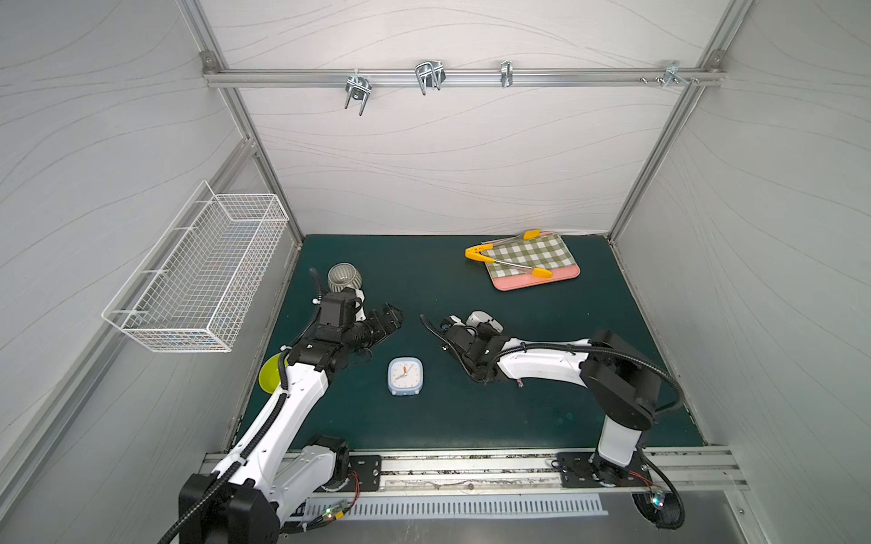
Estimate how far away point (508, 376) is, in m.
0.634
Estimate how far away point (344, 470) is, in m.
0.682
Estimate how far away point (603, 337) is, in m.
0.516
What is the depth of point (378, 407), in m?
0.847
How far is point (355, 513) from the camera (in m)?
0.706
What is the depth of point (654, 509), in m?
0.736
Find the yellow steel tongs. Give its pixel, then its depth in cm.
(472, 252), 115.6 cm
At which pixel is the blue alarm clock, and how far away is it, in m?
(406, 374), 0.866 m
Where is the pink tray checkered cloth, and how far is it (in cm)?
(518, 262), 115.4 cm
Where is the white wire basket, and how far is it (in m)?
(197, 285), 0.696 m
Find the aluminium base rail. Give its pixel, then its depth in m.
(684, 470), 0.772 m
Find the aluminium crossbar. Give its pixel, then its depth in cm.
(436, 75), 75.8 cm
